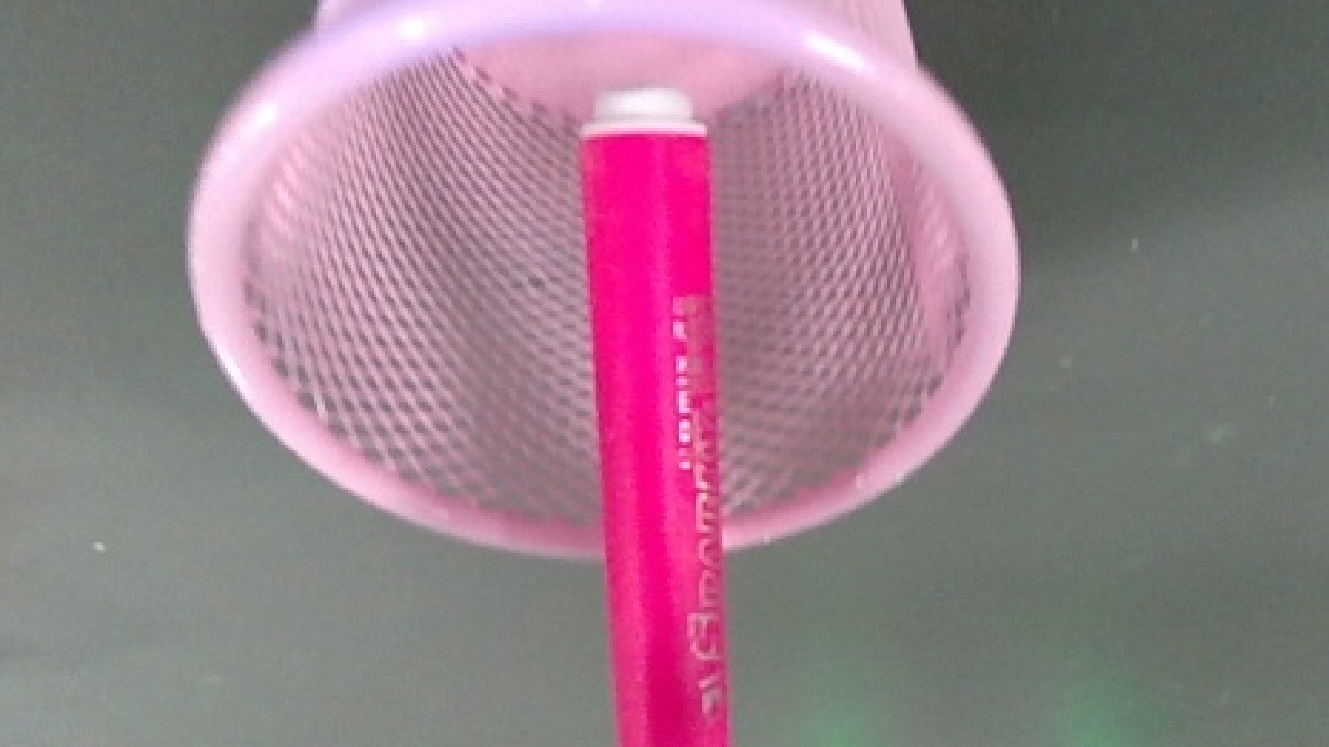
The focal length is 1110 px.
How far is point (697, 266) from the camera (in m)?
0.127
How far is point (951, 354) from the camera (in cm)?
13.2
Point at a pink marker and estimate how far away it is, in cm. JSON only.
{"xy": [643, 141], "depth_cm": 12.1}
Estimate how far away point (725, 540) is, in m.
0.158
